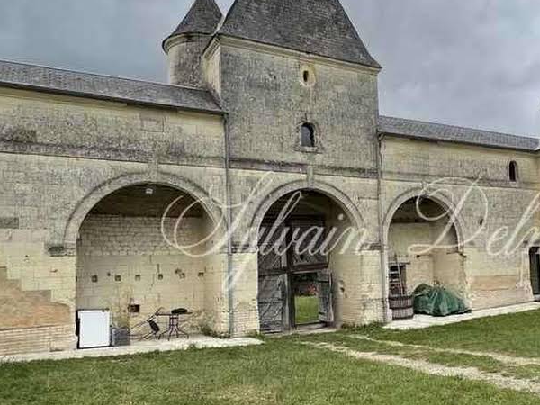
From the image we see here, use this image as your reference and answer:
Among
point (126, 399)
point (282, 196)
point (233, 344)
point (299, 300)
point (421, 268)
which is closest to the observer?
point (126, 399)

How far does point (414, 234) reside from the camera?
57.3 feet

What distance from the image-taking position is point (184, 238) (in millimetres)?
14790

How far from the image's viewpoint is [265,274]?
15935 millimetres

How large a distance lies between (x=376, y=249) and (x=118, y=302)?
22.8 feet

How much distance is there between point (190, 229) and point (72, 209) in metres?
3.38

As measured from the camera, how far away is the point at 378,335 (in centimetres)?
1247

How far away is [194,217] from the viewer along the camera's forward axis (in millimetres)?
14702

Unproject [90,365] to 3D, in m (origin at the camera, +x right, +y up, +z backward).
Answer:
(-2.92, -2.84, -9.56)

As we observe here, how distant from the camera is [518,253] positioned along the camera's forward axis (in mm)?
16575

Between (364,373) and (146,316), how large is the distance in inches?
326

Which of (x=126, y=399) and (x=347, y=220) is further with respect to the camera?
(x=347, y=220)

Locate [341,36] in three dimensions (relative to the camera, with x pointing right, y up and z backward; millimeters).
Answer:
(2268, 4915, -15347)

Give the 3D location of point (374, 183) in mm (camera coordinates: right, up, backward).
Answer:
(3154, 561, -14652)

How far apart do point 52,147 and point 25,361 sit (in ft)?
14.7

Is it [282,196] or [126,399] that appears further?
[282,196]

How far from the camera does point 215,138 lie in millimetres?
13335

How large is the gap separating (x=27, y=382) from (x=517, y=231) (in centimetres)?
1490

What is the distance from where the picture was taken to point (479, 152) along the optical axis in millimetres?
16475

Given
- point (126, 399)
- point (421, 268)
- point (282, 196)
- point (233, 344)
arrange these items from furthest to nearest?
point (421, 268), point (282, 196), point (233, 344), point (126, 399)

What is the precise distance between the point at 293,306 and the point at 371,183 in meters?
4.58

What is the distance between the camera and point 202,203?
13.2 m
